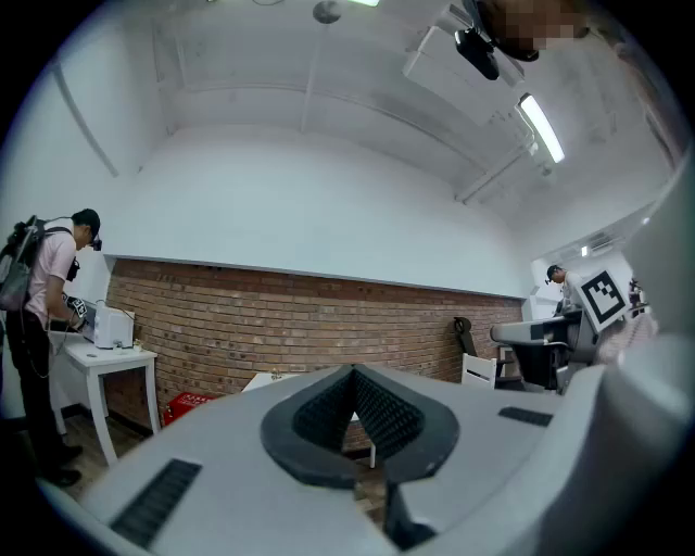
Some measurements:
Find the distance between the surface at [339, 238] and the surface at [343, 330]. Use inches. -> about 26.7 in
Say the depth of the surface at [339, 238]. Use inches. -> about 46.8 in
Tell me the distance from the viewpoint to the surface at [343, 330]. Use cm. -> about 114.9 cm
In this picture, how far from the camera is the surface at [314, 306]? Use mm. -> about 1136 mm
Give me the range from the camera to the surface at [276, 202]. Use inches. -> about 44.1 in
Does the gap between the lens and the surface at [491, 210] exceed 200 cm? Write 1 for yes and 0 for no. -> 1
